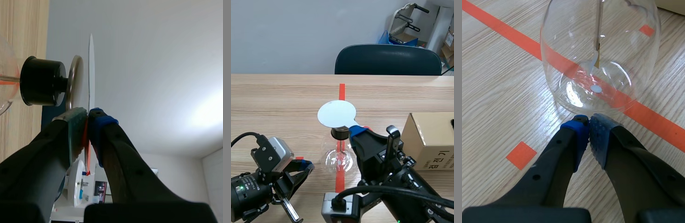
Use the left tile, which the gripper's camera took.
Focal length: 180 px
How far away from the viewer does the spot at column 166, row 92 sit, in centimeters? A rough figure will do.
150 cm
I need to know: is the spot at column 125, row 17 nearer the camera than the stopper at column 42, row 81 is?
no
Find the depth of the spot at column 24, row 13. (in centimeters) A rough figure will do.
36 cm
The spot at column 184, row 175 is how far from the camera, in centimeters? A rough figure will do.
260 cm
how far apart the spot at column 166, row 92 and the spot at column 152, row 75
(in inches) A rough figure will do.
9 in
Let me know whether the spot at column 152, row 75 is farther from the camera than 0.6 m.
yes
